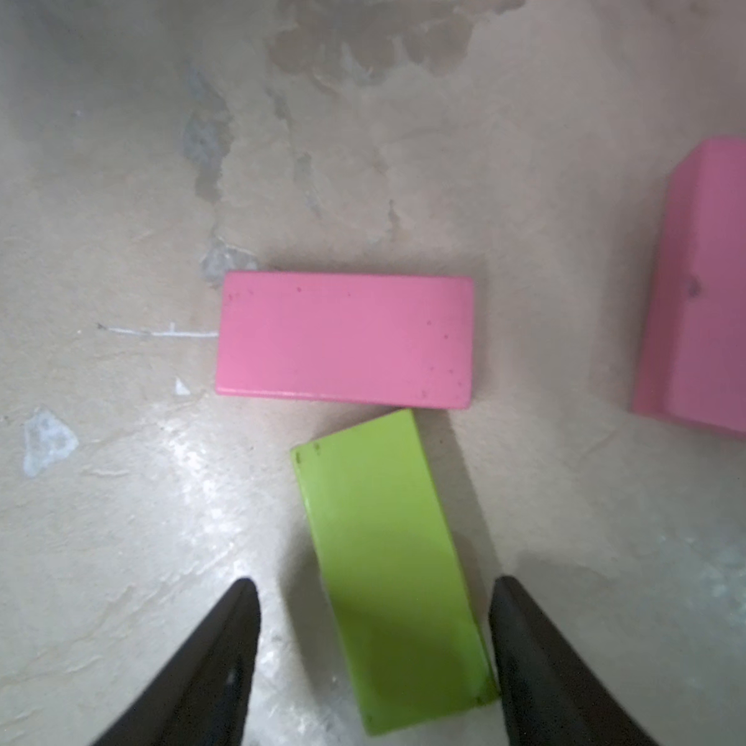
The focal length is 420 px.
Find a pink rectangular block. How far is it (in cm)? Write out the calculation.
Position in the image: (329, 337)
Edge pixels: (219, 336), (471, 343)
Size in the image = √((471 − 219)² + (343 − 336)²) = 252 px
True size ≈ 6.0 cm
Distance = focal length × true size ÷ size in the image = 420 × 6.0 ÷ 252 = 10.0 cm
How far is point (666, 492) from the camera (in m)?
0.102
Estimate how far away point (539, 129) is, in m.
0.114
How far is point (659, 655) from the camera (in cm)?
9.9
